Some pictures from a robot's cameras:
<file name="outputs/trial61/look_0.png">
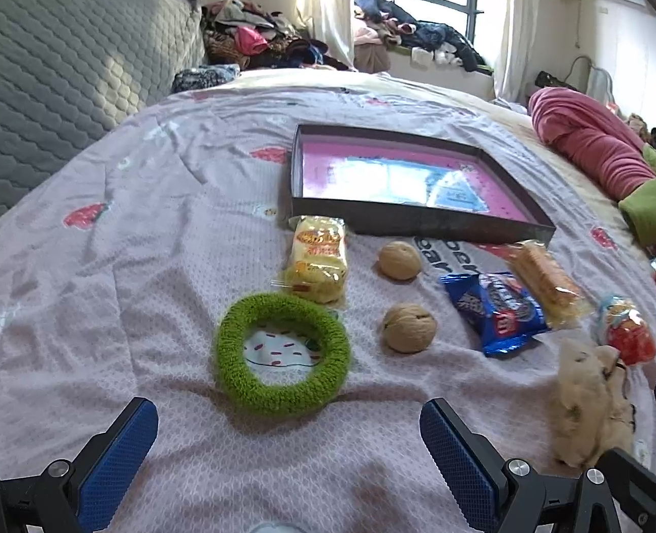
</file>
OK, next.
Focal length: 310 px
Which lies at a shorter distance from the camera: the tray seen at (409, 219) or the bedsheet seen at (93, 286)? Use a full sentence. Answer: In the depth comparison of the tray seen at (409, 219) and the bedsheet seen at (93, 286), the closer one is the bedsheet.
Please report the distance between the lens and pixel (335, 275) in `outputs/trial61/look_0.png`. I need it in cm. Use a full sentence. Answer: As far as I can tell, pixel (335, 275) in `outputs/trial61/look_0.png` is 20.0 centimeters from the camera.
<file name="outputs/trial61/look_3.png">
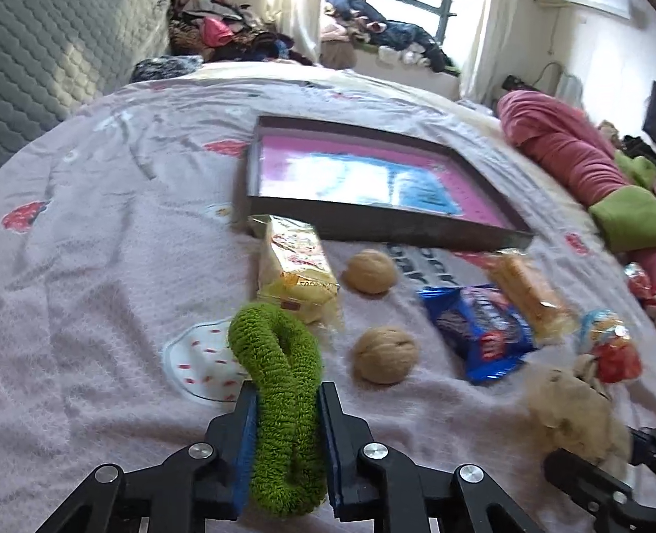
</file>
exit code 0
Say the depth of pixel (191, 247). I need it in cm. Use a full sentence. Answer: From the viewpoint of this photo, pixel (191, 247) is 21.3 centimeters away.
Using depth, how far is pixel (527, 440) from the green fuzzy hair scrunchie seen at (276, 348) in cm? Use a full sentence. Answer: The vector from pixel (527, 440) to the green fuzzy hair scrunchie seen at (276, 348) has a length of 15.4 centimeters.
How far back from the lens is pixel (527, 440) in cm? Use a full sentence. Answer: Seen from the camera, pixel (527, 440) lies at a depth of 13.5 centimeters.
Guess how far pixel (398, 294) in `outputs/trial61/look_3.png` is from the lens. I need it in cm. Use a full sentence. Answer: Looking through the camera, pixel (398, 294) in `outputs/trial61/look_3.png` is about 22.1 centimeters away.
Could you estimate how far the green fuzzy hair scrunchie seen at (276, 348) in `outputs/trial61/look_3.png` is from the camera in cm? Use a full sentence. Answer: Measured from the camera, the green fuzzy hair scrunchie seen at (276, 348) in `outputs/trial61/look_3.png` is 11.8 centimeters away.
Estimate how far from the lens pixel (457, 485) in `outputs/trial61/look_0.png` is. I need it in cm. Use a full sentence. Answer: The distance from the camera to pixel (457, 485) in `outputs/trial61/look_0.png` is 7.4 centimeters.
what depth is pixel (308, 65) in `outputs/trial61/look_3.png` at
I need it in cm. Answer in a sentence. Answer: The camera's distance to pixel (308, 65) in `outputs/trial61/look_3.png` comes out to 190.2 centimeters.
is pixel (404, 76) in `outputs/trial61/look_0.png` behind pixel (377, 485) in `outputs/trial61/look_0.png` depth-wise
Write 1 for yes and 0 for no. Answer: 1
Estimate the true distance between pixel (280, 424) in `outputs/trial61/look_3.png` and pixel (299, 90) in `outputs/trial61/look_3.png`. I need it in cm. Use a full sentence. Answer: The distance from pixel (280, 424) in `outputs/trial61/look_3.png` to pixel (299, 90) in `outputs/trial61/look_3.png` is 77.0 centimeters.
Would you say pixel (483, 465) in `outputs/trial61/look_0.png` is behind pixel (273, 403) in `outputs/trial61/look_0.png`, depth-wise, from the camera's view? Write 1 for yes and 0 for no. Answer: 0
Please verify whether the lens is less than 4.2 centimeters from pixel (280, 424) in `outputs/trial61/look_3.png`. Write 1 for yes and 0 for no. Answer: 0
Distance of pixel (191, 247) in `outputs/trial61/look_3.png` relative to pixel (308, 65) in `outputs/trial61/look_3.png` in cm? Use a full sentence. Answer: distance from pixel (308, 65) in `outputs/trial61/look_3.png` to pixel (191, 247) in `outputs/trial61/look_3.png` is roughly 220.8 centimeters
